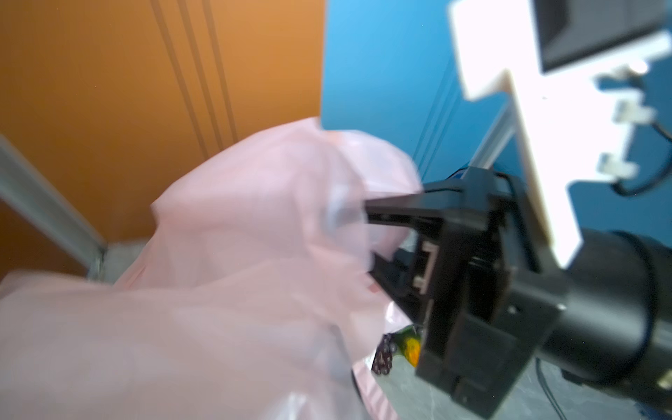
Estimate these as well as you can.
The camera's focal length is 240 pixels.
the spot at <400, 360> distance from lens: 521 mm
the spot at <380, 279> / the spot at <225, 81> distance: 486 mm
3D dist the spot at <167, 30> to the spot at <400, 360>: 747 mm
